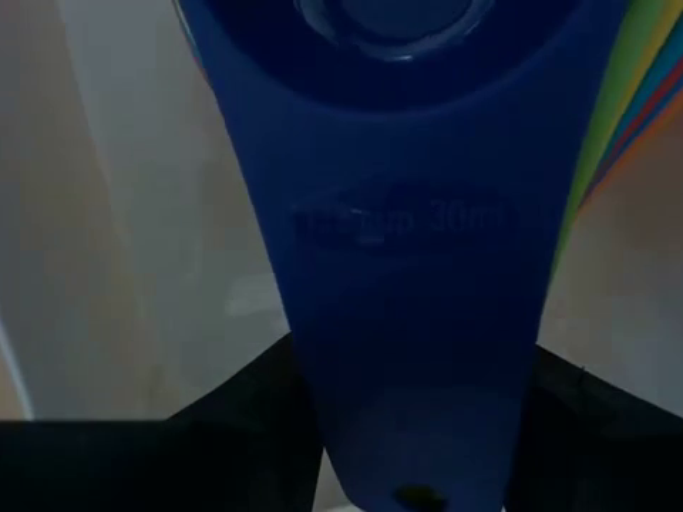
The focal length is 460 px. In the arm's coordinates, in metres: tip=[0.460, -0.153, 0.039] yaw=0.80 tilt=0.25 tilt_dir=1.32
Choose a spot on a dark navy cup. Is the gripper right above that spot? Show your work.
Dark navy cup: pixel (407, 104)
Spot straight below the gripper: (407, 340)
Error right in the image ≈ -0.016 m
Error up in the image ≈ 0.048 m
Image right, in the arm's axes = (cos(yaw), sin(yaw)) = (cos(0.80), sin(0.80)) = (0.697, 0.717)
Image up, in the arm's axes = (-sin(yaw), cos(yaw)) = (-0.717, 0.697)
Move = error right × image right + error up × image up = -0.016 × (0.697, 0.717) + 0.048 × (-0.717, 0.697) = (-0.046, 0.022) m
Goal = tip + move = (0.460, -0.153) + (-0.046, 0.022) = (0.414, -0.131) m
Distance to move = √((-0.046)² + 0.022²) = 0.051 m
Lined up (within 0.02 m)? 0.051 ≥ 0.02, so no
